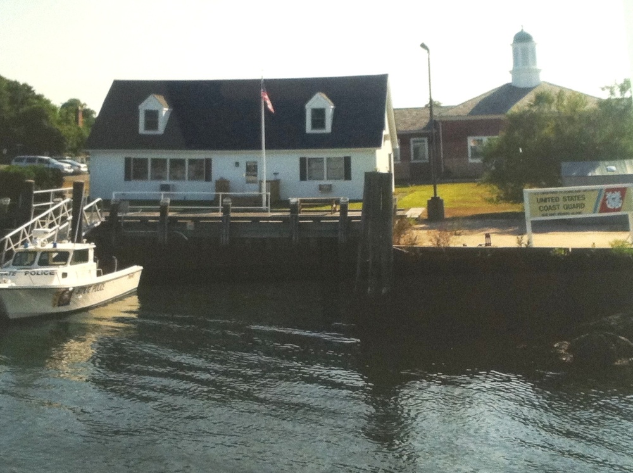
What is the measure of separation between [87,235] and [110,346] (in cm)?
914

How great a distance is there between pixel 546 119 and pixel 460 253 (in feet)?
48.5

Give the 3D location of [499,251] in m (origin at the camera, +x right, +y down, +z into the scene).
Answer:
(4.63, 0.37, 21.55)

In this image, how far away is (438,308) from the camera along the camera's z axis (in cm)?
2175

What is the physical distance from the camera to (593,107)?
36.6m

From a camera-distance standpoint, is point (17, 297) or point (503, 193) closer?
point (17, 297)

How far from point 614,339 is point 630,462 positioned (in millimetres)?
5437

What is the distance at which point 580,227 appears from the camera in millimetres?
27266

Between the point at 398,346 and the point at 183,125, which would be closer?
the point at 398,346

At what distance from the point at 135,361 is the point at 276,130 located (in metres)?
22.7

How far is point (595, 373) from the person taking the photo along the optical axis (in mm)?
16812

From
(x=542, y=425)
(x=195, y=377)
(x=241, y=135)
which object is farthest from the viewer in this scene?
(x=241, y=135)

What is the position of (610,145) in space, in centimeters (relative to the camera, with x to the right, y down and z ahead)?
(1145, -355, 3312)

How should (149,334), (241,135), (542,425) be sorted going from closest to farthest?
(542,425)
(149,334)
(241,135)

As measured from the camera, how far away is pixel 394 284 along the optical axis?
74.1 feet

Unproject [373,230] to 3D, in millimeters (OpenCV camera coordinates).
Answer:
(1497, -167, 22469)

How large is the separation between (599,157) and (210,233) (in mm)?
15927

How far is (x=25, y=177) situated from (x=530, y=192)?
2471 cm

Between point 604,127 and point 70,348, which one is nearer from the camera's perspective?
point 70,348

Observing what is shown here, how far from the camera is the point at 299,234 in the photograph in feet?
87.3

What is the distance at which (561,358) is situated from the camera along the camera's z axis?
1780 centimetres

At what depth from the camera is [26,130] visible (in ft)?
241

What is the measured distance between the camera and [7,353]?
19453 mm
